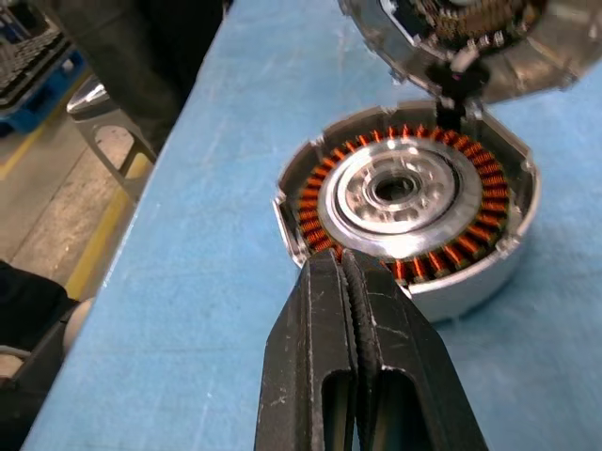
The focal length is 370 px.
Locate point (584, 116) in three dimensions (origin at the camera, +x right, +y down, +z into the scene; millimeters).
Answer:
(133, -52, 171)

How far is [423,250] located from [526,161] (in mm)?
47

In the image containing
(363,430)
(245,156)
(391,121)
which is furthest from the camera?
(245,156)

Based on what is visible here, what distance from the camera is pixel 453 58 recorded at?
131 millimetres

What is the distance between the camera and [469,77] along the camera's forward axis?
0.132 m

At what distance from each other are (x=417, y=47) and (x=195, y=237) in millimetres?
144

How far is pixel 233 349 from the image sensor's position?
160 mm

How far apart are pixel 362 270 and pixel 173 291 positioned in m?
0.138

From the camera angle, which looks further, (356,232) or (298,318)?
(356,232)

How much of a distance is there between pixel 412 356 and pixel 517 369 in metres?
0.086

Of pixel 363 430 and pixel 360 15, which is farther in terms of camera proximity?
pixel 360 15

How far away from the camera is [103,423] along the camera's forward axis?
15.9cm

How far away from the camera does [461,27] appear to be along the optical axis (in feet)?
0.398

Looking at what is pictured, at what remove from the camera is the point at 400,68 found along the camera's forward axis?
0.479ft

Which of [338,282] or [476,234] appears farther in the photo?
[476,234]

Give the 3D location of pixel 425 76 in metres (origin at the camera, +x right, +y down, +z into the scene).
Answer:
(0.050, -0.059, 0.144)

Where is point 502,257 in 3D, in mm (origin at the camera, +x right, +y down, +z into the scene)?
(64, 10, 115)

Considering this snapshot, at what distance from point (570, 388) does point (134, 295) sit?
0.191 metres

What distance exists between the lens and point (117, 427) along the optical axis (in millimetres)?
156

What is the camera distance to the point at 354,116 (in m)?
0.166

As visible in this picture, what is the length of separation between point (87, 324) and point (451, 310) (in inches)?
7.02

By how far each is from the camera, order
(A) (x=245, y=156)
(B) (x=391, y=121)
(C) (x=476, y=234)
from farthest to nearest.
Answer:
(A) (x=245, y=156) > (B) (x=391, y=121) > (C) (x=476, y=234)

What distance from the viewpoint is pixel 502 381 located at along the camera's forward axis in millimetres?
122
